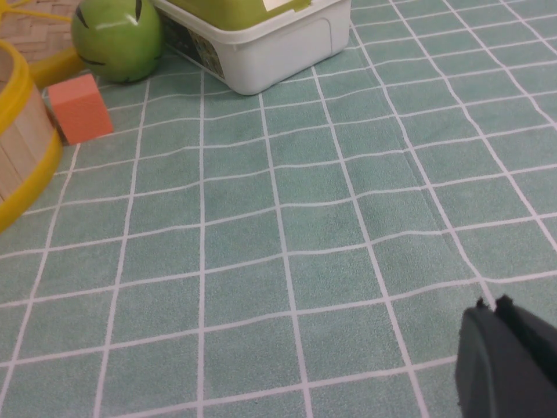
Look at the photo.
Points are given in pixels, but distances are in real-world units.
The distance from the spot at x=411, y=315 to the spot at x=426, y=253 is 1.7 in.
Between the spot at x=477, y=236 and the spot at x=229, y=131, the distance is 7.8 in.
For the spot at x=411, y=315 versus the spot at x=543, y=355, the deeper object is the spot at x=411, y=315.
The spot at x=126, y=190 is more remote from the camera than the spot at x=426, y=253 by 3.1 in.
